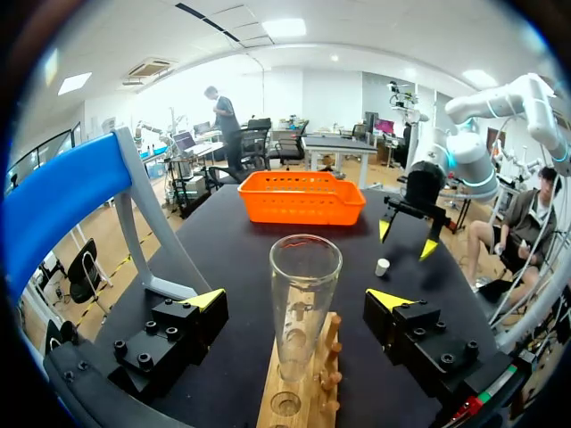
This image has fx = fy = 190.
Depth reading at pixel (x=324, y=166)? Looks like 3324 mm.
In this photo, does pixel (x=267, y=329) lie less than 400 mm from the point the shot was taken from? yes
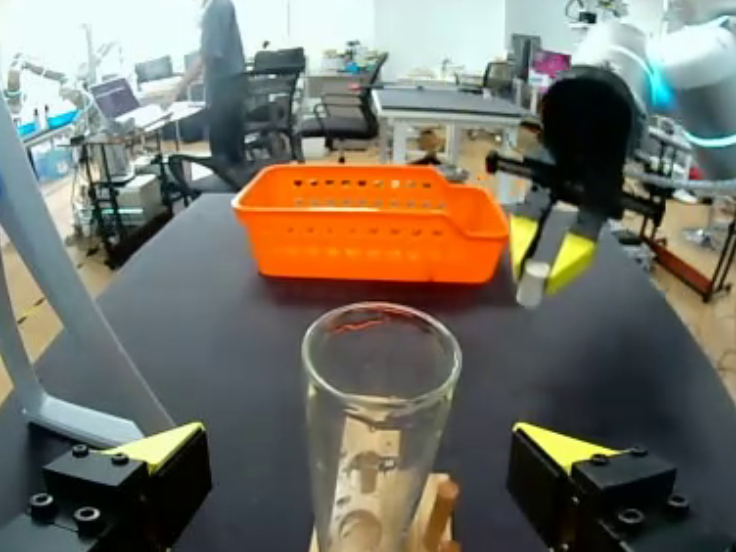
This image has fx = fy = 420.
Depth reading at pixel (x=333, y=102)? Looks like 2846 mm.
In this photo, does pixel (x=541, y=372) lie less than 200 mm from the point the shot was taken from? no
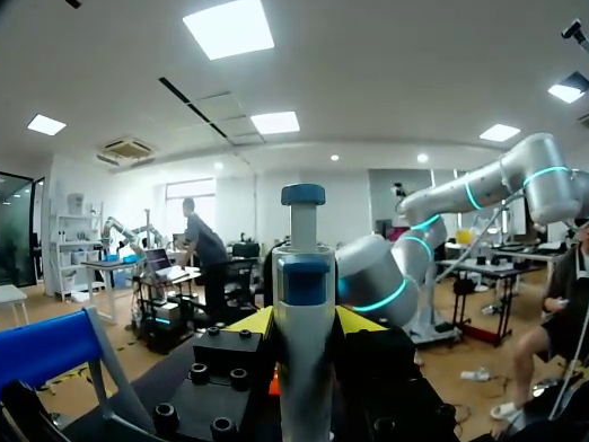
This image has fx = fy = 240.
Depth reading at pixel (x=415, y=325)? Looks like 2092 mm.
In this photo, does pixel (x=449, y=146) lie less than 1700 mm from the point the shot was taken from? no
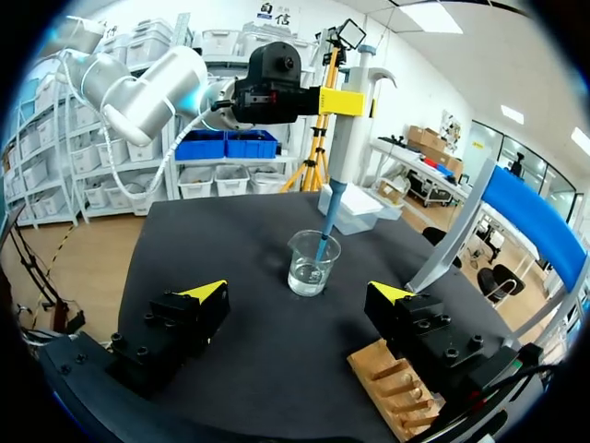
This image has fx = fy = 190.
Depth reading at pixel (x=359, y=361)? Looks like 179 mm.
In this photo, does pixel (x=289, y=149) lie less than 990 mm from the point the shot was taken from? no
